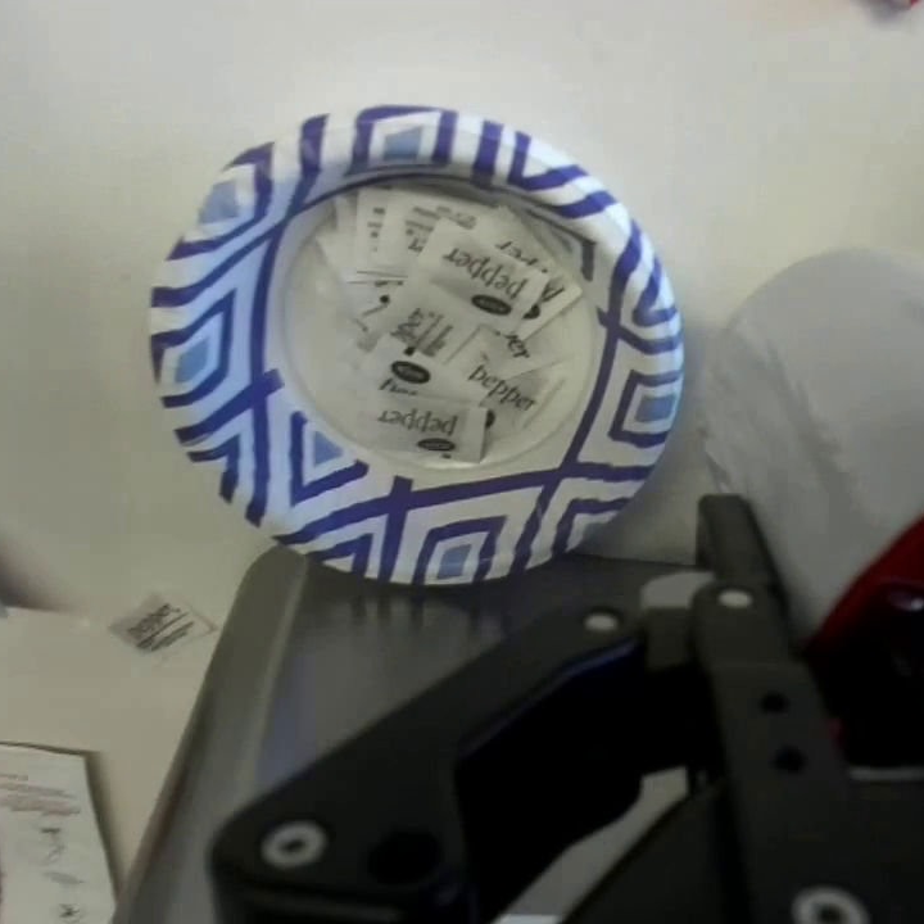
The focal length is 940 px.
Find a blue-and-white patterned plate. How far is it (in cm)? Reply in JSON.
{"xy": [408, 521], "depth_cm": 31.2}
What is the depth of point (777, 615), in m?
0.123
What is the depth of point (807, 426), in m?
0.155
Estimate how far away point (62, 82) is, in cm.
25.5
